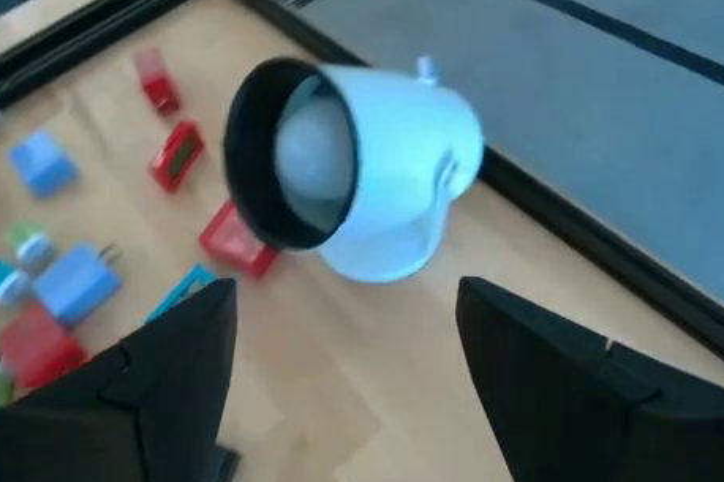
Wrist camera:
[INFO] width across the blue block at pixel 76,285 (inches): 2.2
